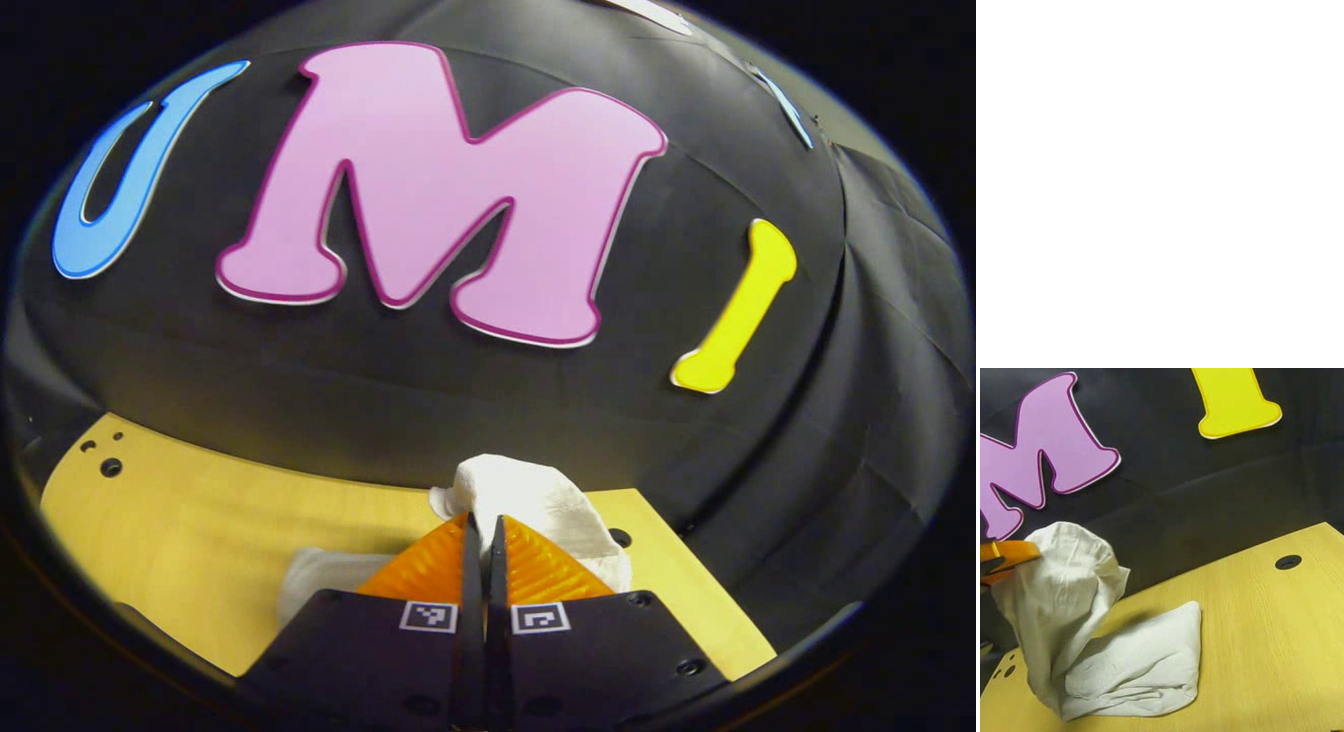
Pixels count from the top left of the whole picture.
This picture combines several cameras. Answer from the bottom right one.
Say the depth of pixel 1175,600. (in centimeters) 63.9 cm
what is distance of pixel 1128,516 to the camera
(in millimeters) 637 mm
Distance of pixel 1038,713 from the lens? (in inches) 19.9 in
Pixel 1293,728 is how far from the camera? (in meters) 0.230 m
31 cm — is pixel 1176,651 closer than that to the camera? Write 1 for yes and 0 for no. 0
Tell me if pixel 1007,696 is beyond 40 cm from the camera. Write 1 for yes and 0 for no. 1
